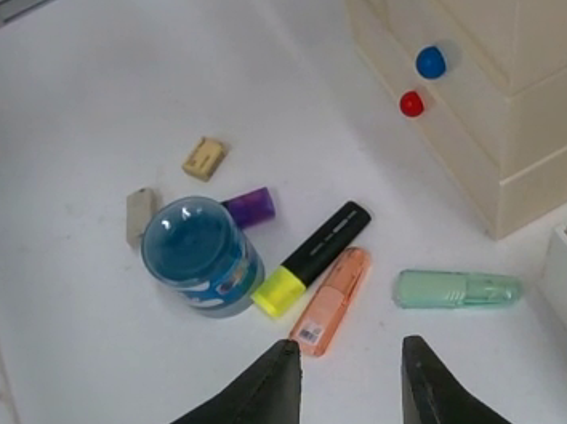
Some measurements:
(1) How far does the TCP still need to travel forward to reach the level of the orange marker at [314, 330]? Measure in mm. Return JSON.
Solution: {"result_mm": 167}
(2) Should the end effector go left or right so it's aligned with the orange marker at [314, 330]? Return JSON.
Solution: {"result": "left"}
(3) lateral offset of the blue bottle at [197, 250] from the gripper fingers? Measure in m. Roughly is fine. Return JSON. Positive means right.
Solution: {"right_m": -0.11}
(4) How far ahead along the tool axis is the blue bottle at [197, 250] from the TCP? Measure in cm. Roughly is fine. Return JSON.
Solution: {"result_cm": 19}
